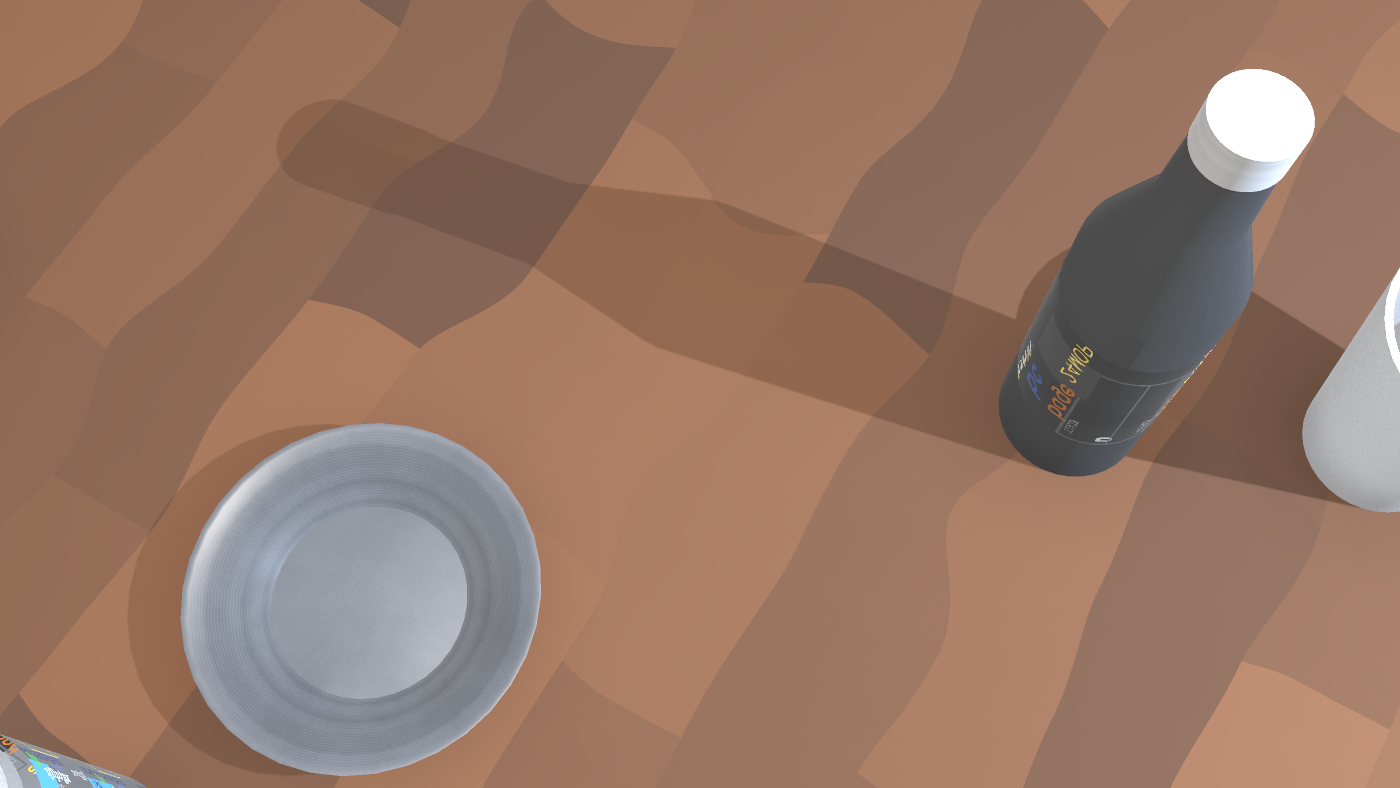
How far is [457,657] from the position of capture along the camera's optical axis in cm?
58.0

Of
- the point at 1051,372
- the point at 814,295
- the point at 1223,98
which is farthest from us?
the point at 814,295

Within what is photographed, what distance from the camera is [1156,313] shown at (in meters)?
0.475

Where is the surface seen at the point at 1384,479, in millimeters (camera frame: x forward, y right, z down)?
(569, 265, 33)

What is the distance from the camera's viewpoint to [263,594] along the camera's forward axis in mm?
590

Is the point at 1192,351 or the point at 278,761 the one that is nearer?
the point at 1192,351

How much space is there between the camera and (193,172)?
2.191 feet

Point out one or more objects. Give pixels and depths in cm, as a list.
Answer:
- plate (360, 599): 59.1 cm

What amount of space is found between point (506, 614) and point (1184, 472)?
286 mm

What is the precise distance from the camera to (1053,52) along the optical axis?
68.9 centimetres

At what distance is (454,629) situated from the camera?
587 millimetres

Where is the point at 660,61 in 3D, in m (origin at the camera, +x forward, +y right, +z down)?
(0.688, -0.018, -0.156)

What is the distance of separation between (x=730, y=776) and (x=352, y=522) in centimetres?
18.5

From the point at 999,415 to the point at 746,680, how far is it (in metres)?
0.156

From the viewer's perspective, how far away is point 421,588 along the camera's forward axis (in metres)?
0.593

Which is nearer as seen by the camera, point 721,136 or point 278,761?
point 278,761

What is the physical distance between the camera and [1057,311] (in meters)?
0.521

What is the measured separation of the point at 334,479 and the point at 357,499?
0.041 feet
